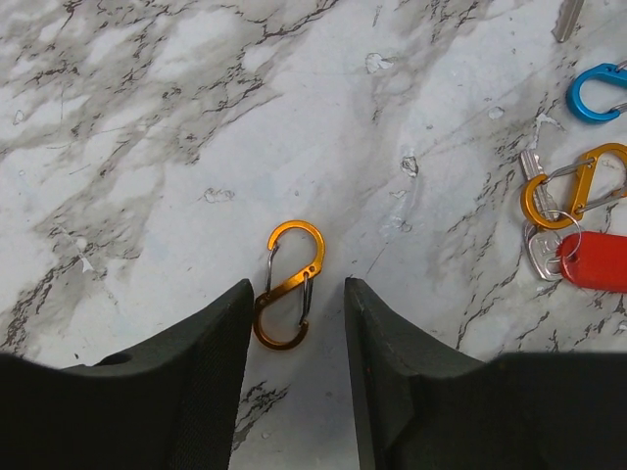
- Would you say the silver key at (562, 26) sits to the right of the claw?
A. No
B. Yes
- B. Yes
- Which lateral side of the fingertips, as seen in the photo, is the red-tagged key at (598, 266) on?
A. left
B. right
- B. right
- Does shifting the gripper rightward move it away from the blue clip?
A. Yes
B. No
- B. No
- can you tell me if the silver key at (562, 26) is down or up from the red-tagged key at (598, 266) in the picture?
A. up
B. down
- A. up
